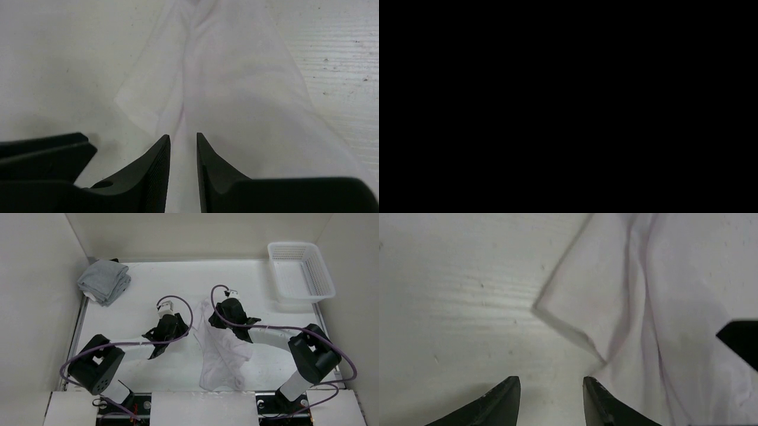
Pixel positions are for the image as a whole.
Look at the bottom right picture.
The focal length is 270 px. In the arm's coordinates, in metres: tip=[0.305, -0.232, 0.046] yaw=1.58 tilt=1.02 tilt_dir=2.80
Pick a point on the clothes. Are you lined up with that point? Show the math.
Clothes: at (641, 314)
Spot straight below the gripper: (525, 380)
Gap right in the image ≈ 0.102 m
Gap up in the image ≈ 0.052 m
Image right, in the arm's axes = (cos(yaw), sin(yaw)) = (cos(1.58), sin(1.58)) = (-0.009, 1.000)
Image up, in the arm's axes = (-sin(yaw), cos(yaw)) = (-1.000, -0.009)
Move = gap right × image right + gap up × image up = 0.102 × (-0.009, 1.000) + 0.052 × (-1.000, -0.009) = (-0.053, 0.102) m
New position = tip + move = (0.305, -0.232) + (-0.053, 0.102) = (0.252, -0.130) m
Length of the move = √((-0.053)² + 0.102²) = 0.115 m
Lined up (within 0.02 m)? 0.115 ≥ 0.02, so no
